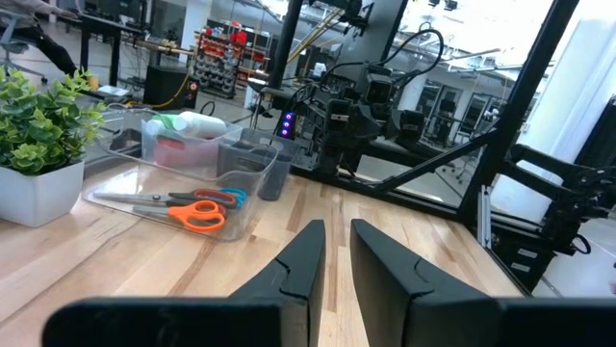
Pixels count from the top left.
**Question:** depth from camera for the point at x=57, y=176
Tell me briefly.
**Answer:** The camera is 13.4 inches from the point at x=57, y=176.

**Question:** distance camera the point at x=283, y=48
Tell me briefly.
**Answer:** It's roughly 43.5 inches from the lens.

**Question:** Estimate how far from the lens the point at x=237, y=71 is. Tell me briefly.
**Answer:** 167.6 inches, roughly.

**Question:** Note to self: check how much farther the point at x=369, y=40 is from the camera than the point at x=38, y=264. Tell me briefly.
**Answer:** 27.8 inches farther.

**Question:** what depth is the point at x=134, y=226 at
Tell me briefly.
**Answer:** Approximately 15.6 inches.

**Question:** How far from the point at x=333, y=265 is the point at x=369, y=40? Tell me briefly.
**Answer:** 32.1 inches or so.

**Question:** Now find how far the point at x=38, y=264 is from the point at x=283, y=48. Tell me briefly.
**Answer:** The distance is about 38.8 inches.

